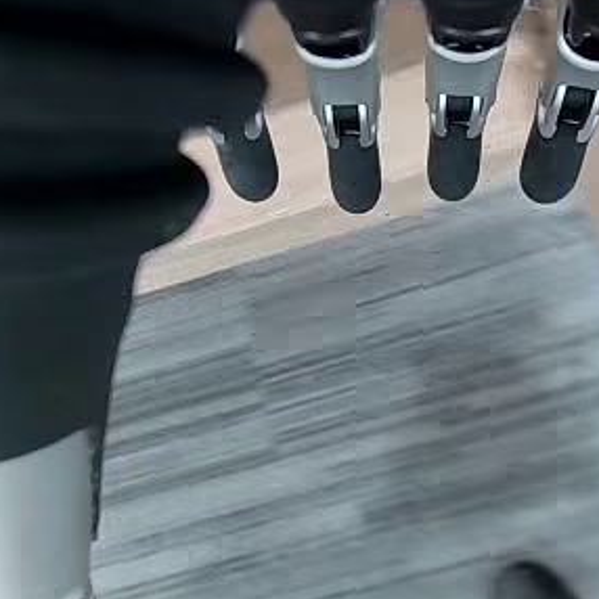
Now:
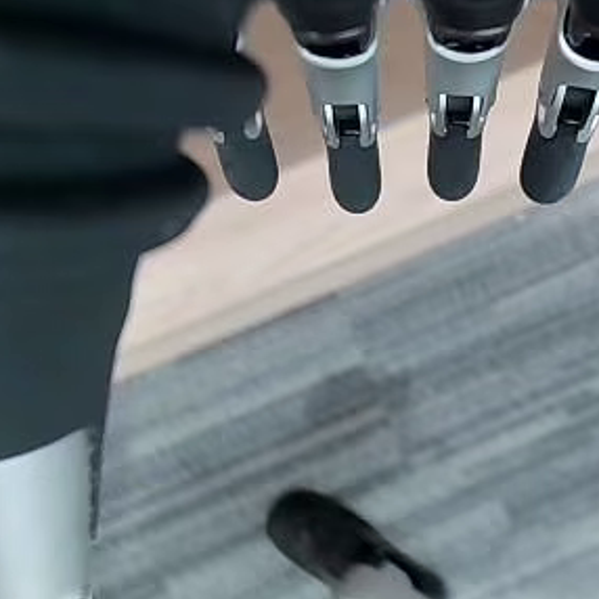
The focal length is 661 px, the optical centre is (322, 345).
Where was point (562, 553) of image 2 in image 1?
[406, 567]
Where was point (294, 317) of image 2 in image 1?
[190, 288]
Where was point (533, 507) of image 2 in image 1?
[387, 515]
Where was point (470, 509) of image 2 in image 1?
[325, 509]
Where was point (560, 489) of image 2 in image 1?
[418, 502]
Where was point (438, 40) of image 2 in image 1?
on the gripper
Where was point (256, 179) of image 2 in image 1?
on the gripper
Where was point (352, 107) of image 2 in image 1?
on the gripper
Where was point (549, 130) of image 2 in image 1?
on the gripper
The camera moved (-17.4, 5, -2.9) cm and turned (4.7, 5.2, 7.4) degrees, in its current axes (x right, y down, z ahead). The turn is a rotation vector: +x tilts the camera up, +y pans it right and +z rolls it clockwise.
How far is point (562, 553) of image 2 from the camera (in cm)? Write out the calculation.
In image 1: (406, 567)
Lens distortion: small
Without the rotation = (406, 567) rotated by (-4.7, -5.2, -7.4) degrees = (379, 617)
Disparity in x = 379 - 562 = -183 px
Pixels from centre = 379 - 322 = 57 px
Depth = (focal length * move right - pixels from centre * move ahead) / disparity = (661 * (-17.4) - 57 * (-2.9)) / (-183) = (-11501.4 - (-165.3)) / (-183) = -11336.1 / (-183) = 61.9 cm
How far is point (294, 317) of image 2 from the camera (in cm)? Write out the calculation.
In image 1: (190, 288)
Lens distortion: small
Without the rotation = (190, 288) rotated by (-4.7, -5.2, -7.4) degrees = (124, 363)
Disparity in x = 124 - 294 = -170 px
Pixels from centre = 124 - 322 = -198 px
Depth = (focal length * move right - pixels from centre * move ahead) / disparity = (661 * (-17.4) - (-198) * (-2.9)) / (-170) = (-11501.4 - 574.2) / (-170) = -12075.6 / (-170) = 71.0 cm
